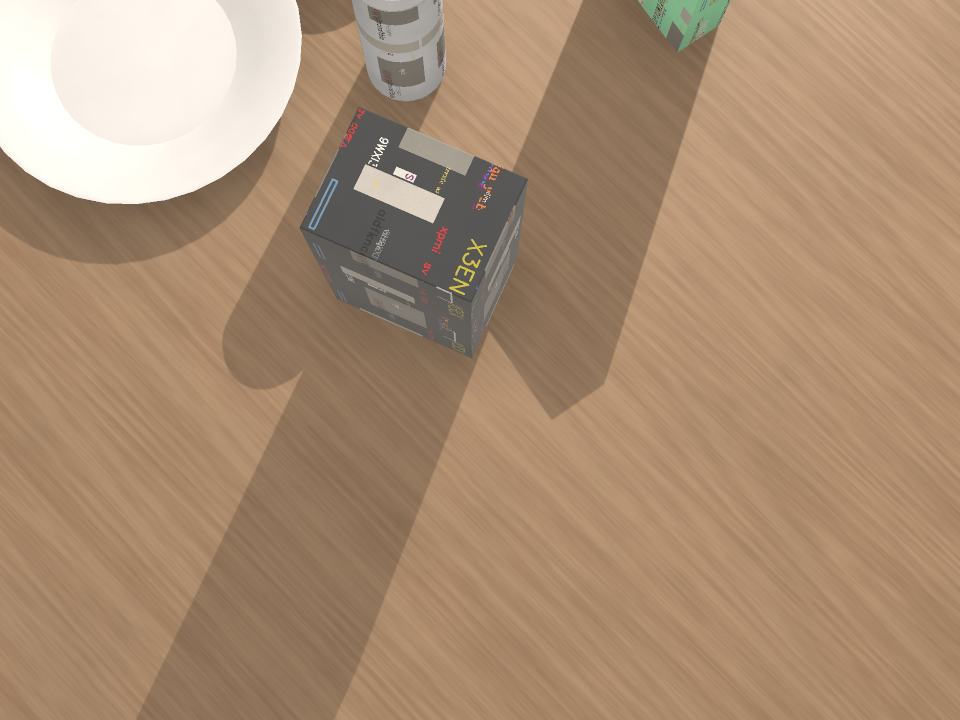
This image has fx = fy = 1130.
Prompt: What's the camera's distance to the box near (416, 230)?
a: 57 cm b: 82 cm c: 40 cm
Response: a

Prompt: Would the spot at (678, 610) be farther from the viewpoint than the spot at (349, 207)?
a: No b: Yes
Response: b

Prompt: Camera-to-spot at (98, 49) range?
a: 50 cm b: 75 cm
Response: b

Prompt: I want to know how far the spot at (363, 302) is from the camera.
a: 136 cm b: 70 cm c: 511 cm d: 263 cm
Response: b

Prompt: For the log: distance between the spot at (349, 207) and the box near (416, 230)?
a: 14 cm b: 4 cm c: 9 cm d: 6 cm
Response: b

